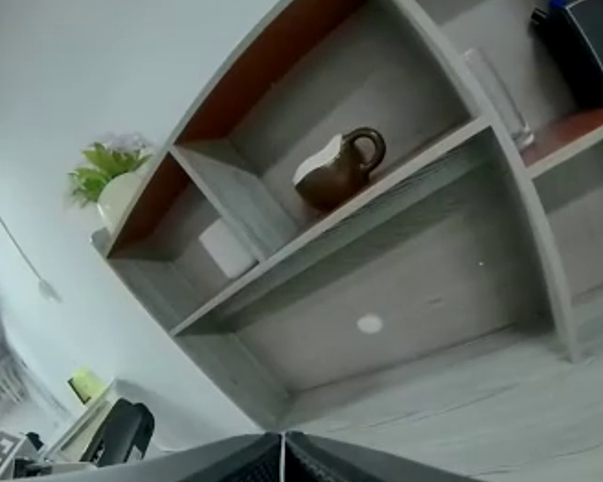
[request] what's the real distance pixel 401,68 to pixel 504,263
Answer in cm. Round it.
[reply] ~32 cm
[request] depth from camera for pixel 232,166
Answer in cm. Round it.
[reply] ~44 cm
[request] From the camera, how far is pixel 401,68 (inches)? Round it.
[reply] ~14 in
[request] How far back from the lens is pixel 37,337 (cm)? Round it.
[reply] ~169 cm
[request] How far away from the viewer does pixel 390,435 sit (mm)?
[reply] ~365 mm
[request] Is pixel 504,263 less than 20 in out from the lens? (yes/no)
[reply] Yes
